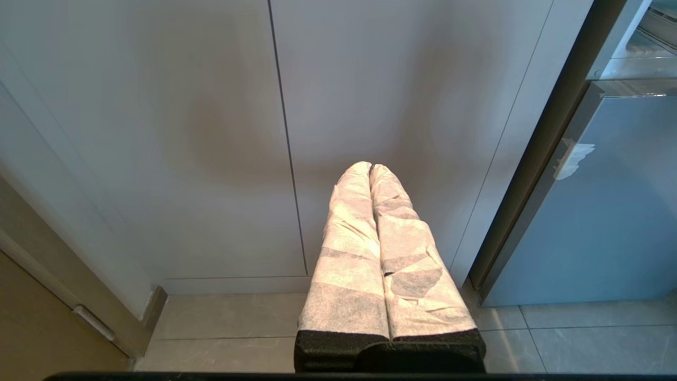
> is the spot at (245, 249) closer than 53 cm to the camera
Nope
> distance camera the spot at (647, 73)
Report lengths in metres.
Around 0.642 m
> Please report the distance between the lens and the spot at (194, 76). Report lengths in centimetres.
Around 62.8 cm
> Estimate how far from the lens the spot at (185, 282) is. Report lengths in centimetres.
Around 109.1 cm
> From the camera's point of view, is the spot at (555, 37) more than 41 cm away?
Yep
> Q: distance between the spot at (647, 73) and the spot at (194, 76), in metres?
Around 0.826 m
